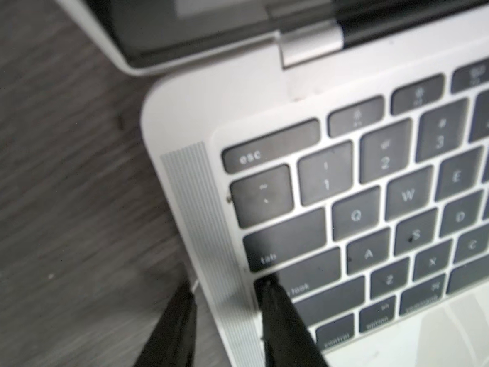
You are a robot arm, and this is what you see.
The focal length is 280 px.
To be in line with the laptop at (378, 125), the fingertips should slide 1.6 inches to the right.
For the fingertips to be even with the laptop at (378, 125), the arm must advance 0.3 inches.
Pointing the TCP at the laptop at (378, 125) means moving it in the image up.
